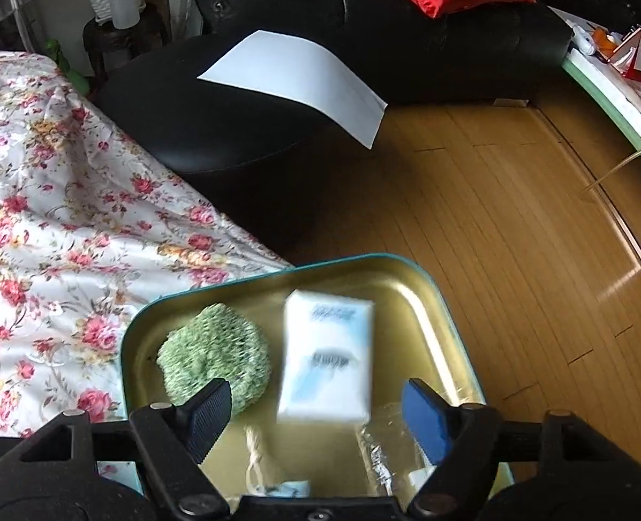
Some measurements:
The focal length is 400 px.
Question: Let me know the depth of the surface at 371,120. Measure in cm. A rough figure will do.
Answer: 57 centimeters.

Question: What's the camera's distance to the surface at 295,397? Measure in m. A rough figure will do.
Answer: 0.21 meters.

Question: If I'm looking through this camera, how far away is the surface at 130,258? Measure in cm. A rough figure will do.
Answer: 26 centimeters.

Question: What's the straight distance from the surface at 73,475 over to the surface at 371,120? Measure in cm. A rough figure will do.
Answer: 58 centimeters.

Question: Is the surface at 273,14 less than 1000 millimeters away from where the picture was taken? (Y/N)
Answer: Y.

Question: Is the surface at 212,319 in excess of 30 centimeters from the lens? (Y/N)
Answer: N.

